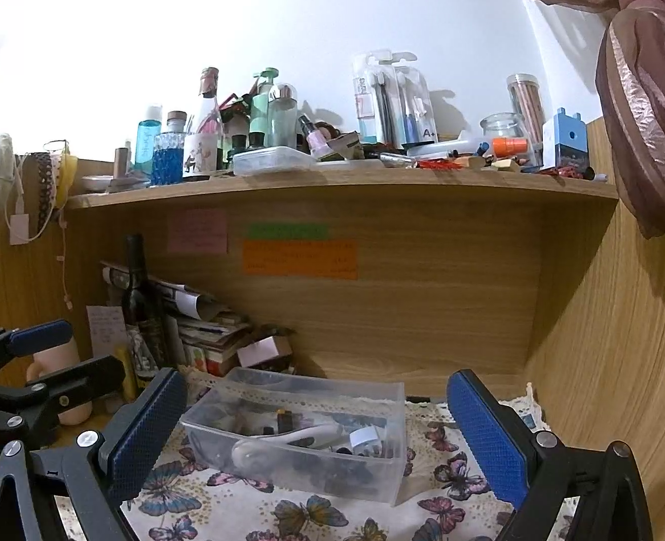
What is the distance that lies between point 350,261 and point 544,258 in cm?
32.6

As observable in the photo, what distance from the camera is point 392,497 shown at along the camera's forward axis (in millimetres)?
267

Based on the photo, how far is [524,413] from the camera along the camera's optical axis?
38.1 cm

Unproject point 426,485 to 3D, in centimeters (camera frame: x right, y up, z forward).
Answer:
(11.4, -24.7, 29.1)

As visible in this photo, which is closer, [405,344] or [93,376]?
[93,376]

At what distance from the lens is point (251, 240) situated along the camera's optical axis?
542 millimetres

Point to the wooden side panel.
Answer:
(628,354)

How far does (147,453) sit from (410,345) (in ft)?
1.597

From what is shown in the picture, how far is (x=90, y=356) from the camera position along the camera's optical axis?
1.411ft

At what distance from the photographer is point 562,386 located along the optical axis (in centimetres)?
31.6

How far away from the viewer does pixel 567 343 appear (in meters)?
0.326

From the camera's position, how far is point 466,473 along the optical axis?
30.4 centimetres

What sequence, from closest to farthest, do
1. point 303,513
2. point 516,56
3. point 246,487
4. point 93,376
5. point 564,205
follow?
point 93,376
point 303,513
point 246,487
point 564,205
point 516,56

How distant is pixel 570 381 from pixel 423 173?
1.055 ft

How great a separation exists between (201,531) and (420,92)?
2.083 ft

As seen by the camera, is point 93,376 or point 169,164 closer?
point 93,376

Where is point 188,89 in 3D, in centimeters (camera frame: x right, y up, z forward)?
(-29.9, 39.3, 53.7)

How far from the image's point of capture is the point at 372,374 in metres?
0.533
